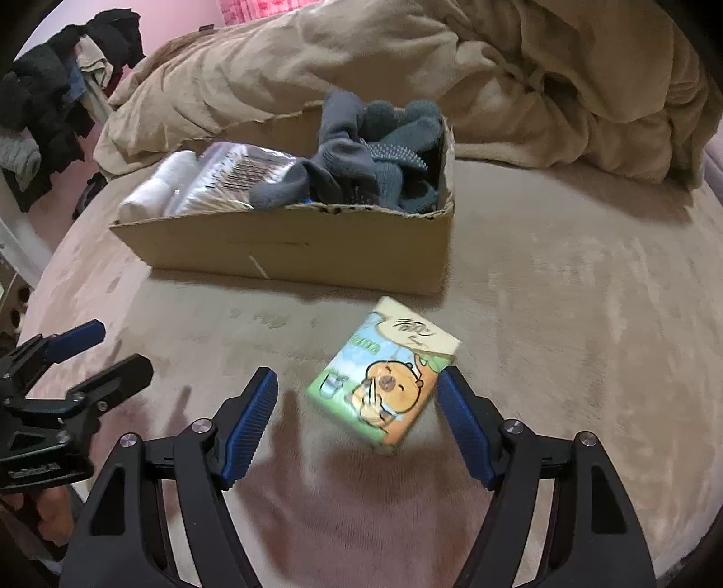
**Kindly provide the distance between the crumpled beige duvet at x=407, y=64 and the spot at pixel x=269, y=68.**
About 15.6 cm.

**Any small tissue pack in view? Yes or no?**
Yes.

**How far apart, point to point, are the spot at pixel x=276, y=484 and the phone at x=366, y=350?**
Can't see any phone.

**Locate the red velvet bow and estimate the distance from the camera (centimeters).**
Red velvet bow not found.

